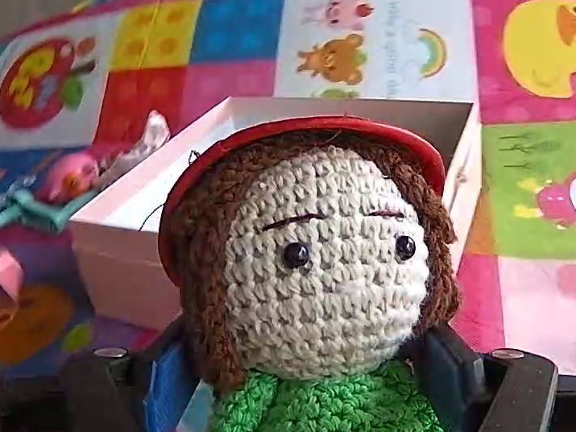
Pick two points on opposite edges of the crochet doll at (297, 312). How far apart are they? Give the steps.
True span ~ 5.4 cm
Opposite edges: (183, 310), (452, 316)
Span in the image = sqrt((452 - 183)**2 + (316 - 310)**2) = 269 px
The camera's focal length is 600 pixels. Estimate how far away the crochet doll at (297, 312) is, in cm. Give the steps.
Depth = focal length * true span / span in the image = 600 * 5.4 / 269 = 12.0 cm
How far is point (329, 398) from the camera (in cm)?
11.1
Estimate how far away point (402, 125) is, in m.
0.429
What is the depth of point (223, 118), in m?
0.467
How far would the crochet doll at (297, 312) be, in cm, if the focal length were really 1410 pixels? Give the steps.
Depth = focal length * true span / span in the image = 1410 * 5.4 / 269 = 28.3 cm
